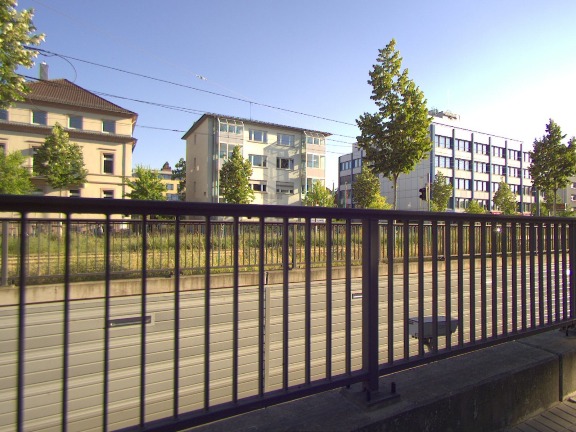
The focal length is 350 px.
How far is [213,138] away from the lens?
41.9 meters

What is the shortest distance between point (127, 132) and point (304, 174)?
2075 centimetres

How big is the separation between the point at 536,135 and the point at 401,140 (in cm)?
984

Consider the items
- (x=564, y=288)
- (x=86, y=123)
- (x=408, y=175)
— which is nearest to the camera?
(x=564, y=288)

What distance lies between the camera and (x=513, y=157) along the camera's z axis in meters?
68.9

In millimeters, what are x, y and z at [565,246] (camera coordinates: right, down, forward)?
(2447, 257, 3009)

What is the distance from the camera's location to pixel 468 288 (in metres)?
10.2

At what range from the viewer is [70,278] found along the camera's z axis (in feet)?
19.5

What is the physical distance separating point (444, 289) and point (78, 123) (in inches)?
1684

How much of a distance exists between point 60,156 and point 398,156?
660 inches

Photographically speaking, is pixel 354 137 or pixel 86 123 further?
pixel 86 123

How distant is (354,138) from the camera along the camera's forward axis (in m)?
11.2

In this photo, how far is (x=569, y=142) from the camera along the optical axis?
14.8 meters

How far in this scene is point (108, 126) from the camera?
1640 inches

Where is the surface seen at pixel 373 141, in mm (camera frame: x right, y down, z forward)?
(2785, -2336, 11412)

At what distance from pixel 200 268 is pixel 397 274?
4.88 metres

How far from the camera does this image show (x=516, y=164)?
2743 inches

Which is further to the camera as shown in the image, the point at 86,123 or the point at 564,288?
the point at 86,123

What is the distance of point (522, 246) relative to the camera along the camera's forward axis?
8.95 feet

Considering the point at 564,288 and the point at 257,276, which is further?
the point at 257,276

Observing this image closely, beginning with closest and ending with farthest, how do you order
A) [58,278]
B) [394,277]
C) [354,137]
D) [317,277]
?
[58,278] → [317,277] → [394,277] → [354,137]

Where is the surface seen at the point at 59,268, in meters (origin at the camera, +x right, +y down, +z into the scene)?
(-4.08, 0.90, 6.55)

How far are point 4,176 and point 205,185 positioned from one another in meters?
18.1
